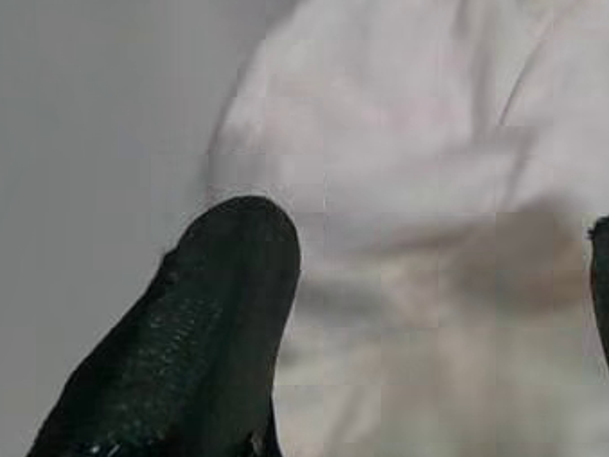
What's the front-to-back distance from the spot at pixel <597, 164> to the white cloth located at <505, 110>, relative to the camera? [meters] Answer in a sentence.
The additional distance from the camera to the white cloth located at <505, 110>, beyond the spot at pixel <597, 164>, is 0.063 m.
Estimate the camera's range to the spot at pixel <396, 351>. [meters] Answer in a sentence.
The depth of the spot at pixel <396, 351> is 0.173 m.
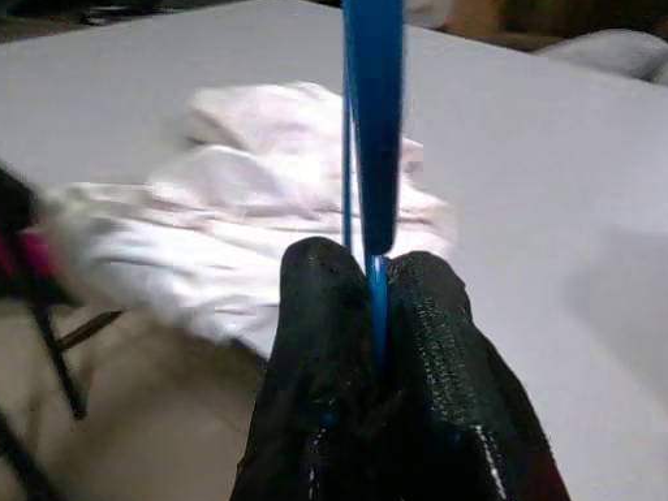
Estimate the camera's range to the spot at pixel <323, 323>. [meters] Answer in a sentence.
The depth of the spot at pixel <323, 323> is 0.070 m.
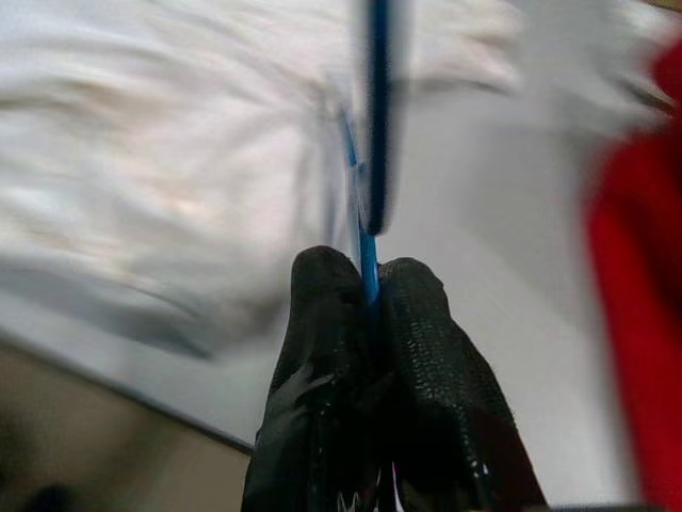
Estimate the camera's range to the spot at pixel <21, 320>. [meters] Answer in a sentence.
The depth of the spot at pixel <21, 320> is 0.158 m.
